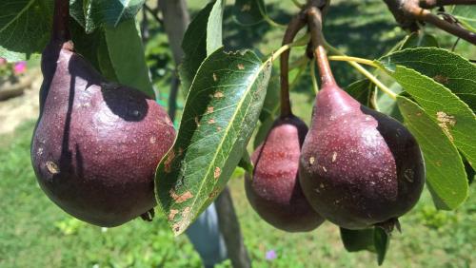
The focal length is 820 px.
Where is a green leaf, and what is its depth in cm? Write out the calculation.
Location: (210, 134)
Endpoints: (170, 225), (248, 52)
Apparent span = √((248 - 170)² + (225 - 52)²) = 190 px
True span ≈ 8.6 cm
Distance from the camera = focal length × true span / apparent span = 820 × 8.6 / 190 = 37.1 cm
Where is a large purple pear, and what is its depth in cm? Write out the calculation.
Location: (96, 142)
Endpoints: (56, 41), (127, 220)
Apparent span = √((127 - 56)² + (220 - 41)²) = 193 px
True span ≈ 8.6 cm
Distance from the camera = focal length × true span / apparent span = 820 × 8.6 / 193 = 36.5 cm
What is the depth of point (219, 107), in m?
0.383
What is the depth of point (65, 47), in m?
0.393
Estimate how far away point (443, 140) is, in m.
0.372
